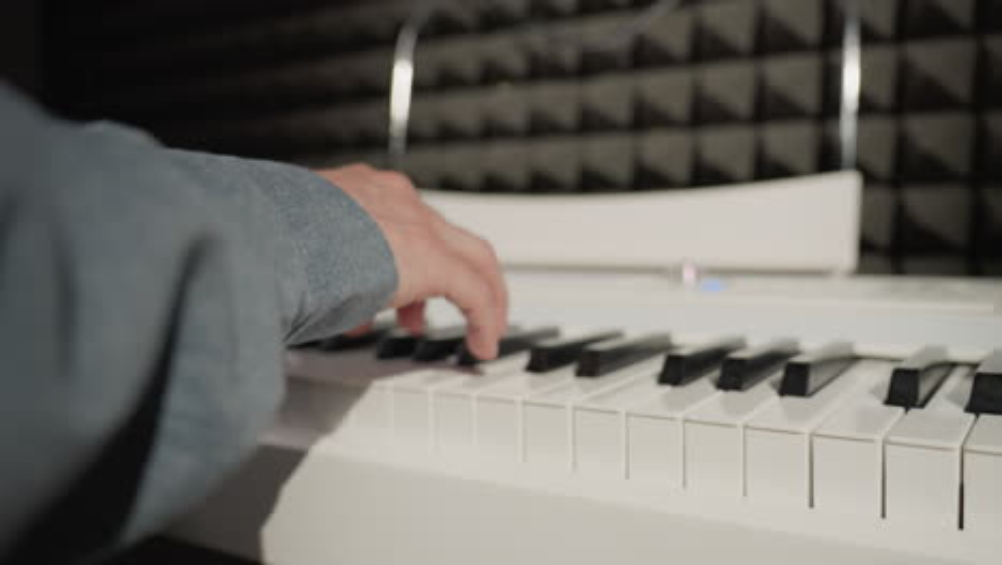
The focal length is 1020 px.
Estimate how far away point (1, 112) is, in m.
0.213
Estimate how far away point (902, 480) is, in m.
0.291
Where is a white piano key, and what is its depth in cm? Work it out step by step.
Position in the image: (930, 456)
Opposite edges: (911, 523), (958, 367)
Span in pixels = sqrt((958 - 911)**2 + (523 - 367)**2) = 163 px
Actual span ~ 4.6 cm
Distance = focal length * actual span / span in pixels = 1020 * 4.6 / 163 = 28.8 cm
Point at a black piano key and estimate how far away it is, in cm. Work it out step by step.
Position in the image: (512, 343)
Opposite edges: (457, 360), (559, 330)
Span in pixels = sqrt((559 - 457)**2 + (360 - 330)**2) = 106 px
Actual span ~ 4.7 cm
Distance = focal length * actual span / span in pixels = 1020 * 4.7 / 106 = 45.2 cm
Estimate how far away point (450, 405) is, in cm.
36.3
